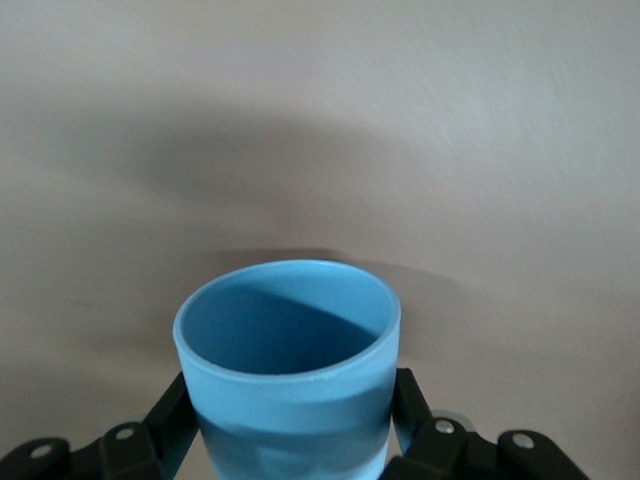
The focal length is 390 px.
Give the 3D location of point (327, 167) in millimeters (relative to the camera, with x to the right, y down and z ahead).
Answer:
(2, -33, 173)

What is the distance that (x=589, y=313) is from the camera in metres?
0.19

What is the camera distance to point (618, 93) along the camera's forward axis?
6.21 inches

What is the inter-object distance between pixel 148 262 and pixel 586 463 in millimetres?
259

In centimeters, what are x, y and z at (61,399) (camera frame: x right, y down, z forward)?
(-14.9, 9.0, 21.9)

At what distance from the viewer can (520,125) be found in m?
0.16

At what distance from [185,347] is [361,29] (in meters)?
0.14

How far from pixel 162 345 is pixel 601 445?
9.55 inches

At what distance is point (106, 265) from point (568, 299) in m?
0.23

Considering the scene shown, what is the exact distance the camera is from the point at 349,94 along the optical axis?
16.4 cm

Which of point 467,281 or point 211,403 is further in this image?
point 467,281

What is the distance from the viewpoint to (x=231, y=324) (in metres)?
0.15

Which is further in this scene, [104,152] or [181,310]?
[104,152]

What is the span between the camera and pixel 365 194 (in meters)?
0.17

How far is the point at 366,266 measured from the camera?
0.18 m

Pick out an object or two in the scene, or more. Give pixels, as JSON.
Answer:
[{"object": "cup", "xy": [290, 371]}]

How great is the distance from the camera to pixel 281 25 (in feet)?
0.52

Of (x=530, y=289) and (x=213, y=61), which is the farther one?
(x=530, y=289)
